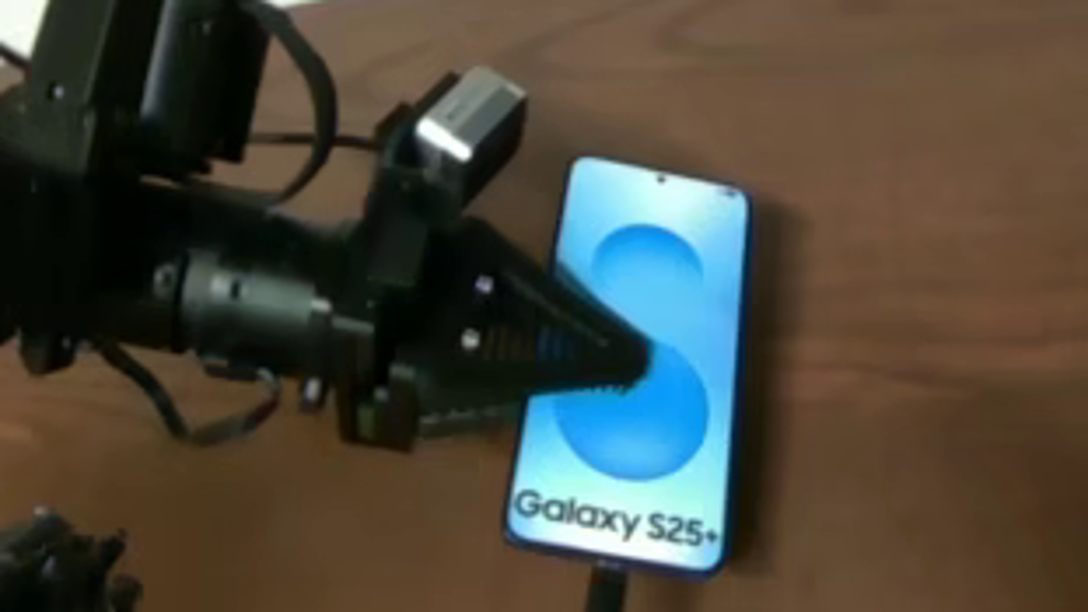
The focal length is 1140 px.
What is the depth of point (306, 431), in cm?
51.6
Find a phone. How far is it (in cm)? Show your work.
Pixel: (620, 487)
Endpoints: (610, 562), (681, 177)
Size in pixels = sqrt((681 - 610)^2 + (562 - 177)^2) = 391 px
Physical size ≈ 14.4 cm
Depth = focal length * physical size / size in pixels = 1140 * 14.4 / 391 = 42.0 cm
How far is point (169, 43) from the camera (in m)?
0.37
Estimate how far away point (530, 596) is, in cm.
42.1
